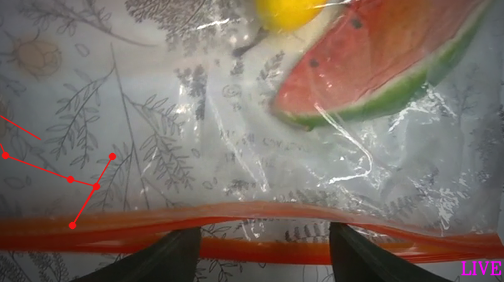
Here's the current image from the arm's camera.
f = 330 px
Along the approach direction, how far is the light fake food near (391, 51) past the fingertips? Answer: 8.2 centimeters
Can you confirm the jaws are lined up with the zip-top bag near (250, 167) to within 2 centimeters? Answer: yes
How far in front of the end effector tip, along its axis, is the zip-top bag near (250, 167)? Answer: 3.2 centimeters
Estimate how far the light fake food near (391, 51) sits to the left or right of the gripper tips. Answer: 6.6 centimeters right
